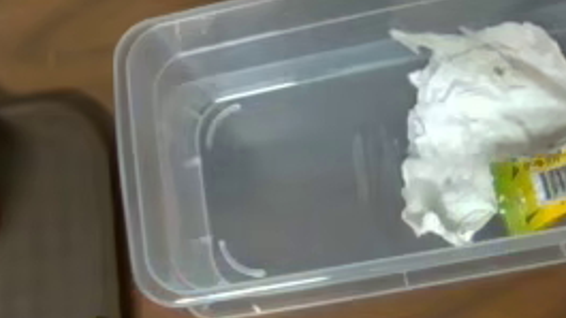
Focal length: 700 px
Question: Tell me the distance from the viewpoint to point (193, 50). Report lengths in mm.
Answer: That's 346 millimeters.

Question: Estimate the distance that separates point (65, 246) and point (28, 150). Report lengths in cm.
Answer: Looks like 6.6 centimeters.

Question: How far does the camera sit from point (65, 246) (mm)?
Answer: 406 millimeters, roughly.

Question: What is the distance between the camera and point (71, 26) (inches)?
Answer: Around 17.5 inches.

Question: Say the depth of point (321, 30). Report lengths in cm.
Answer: Depth: 35.5 centimeters.

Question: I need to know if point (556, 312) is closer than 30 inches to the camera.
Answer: Yes

